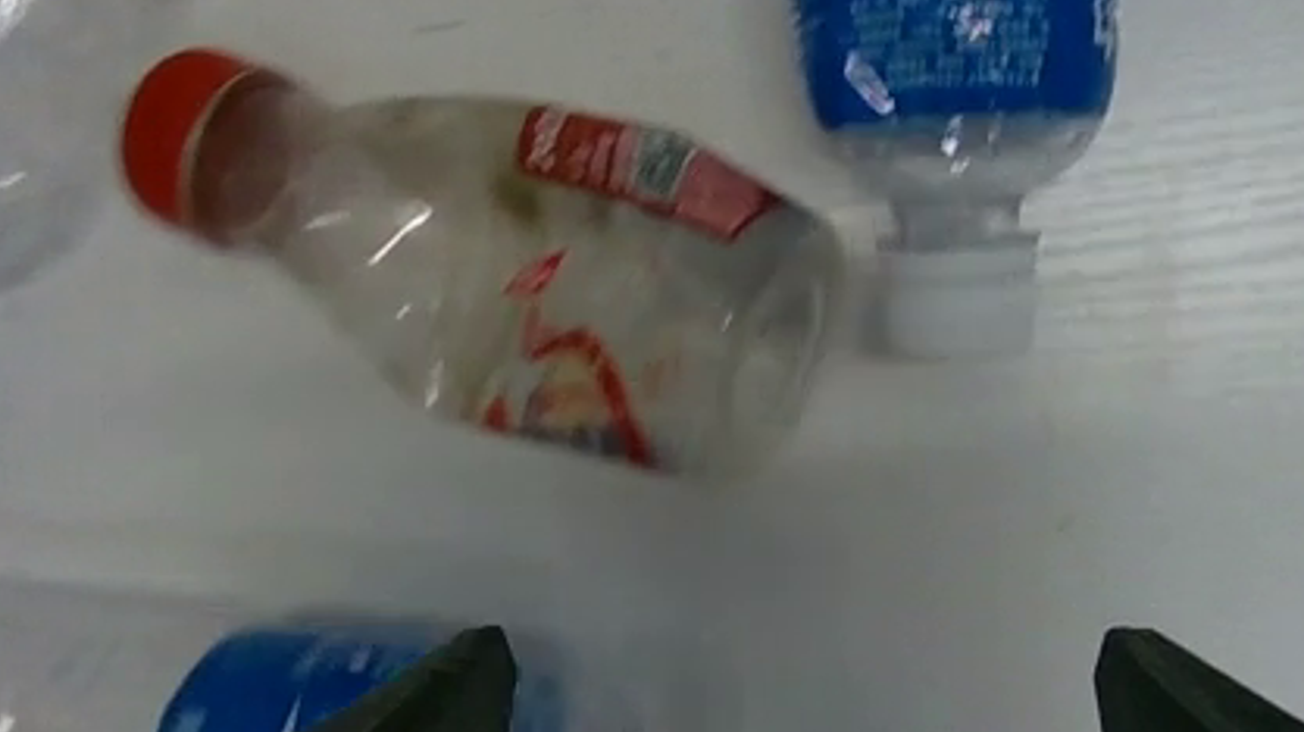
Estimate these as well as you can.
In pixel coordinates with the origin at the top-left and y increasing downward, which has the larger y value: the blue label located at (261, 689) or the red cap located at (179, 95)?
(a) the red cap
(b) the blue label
b
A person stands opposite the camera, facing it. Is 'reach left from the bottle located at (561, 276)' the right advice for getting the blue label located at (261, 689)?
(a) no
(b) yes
a
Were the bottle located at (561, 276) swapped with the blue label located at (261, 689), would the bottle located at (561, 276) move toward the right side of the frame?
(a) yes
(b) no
b
